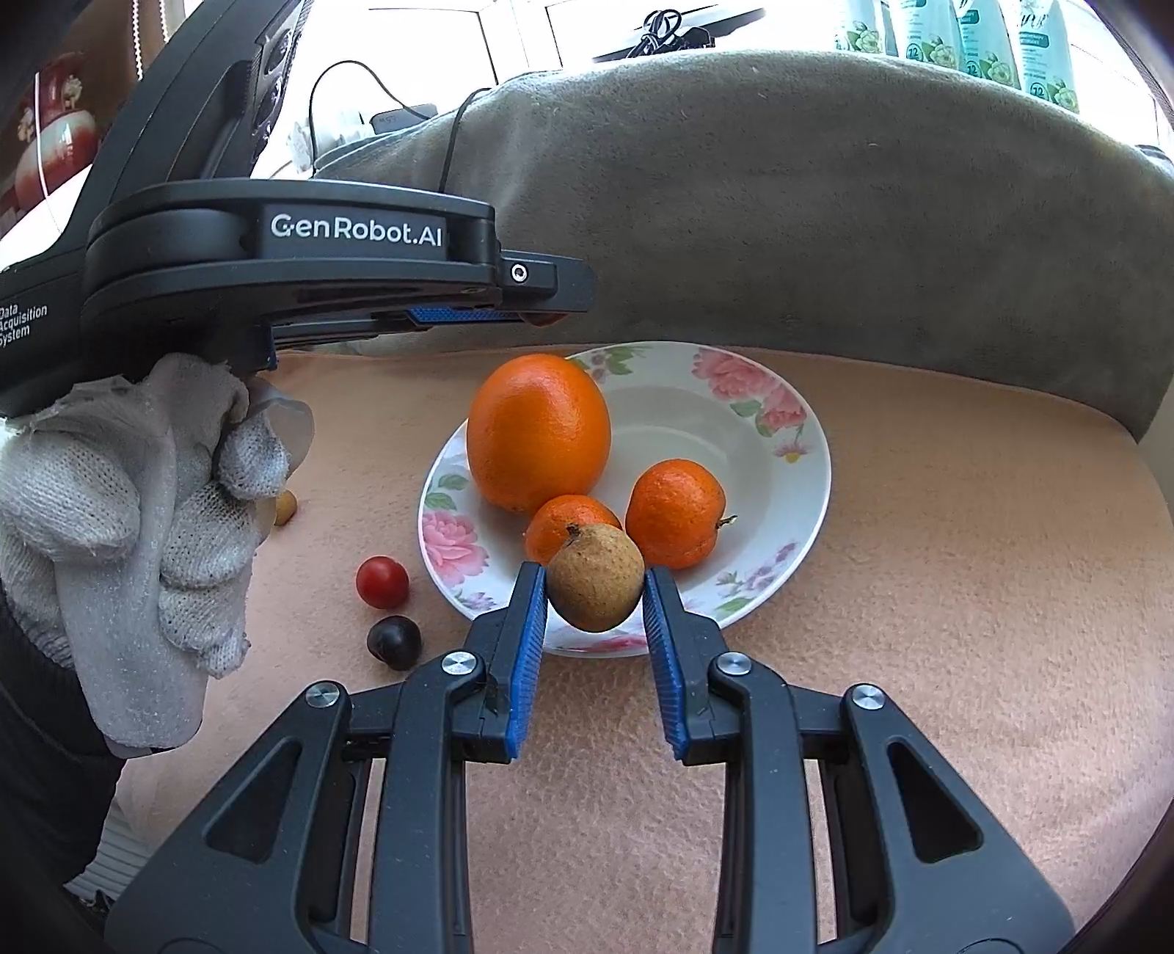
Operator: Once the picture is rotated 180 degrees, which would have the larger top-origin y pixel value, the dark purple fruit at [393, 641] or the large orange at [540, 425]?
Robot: The large orange.
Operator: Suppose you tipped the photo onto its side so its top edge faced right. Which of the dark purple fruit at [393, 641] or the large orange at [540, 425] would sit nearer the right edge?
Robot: The large orange.
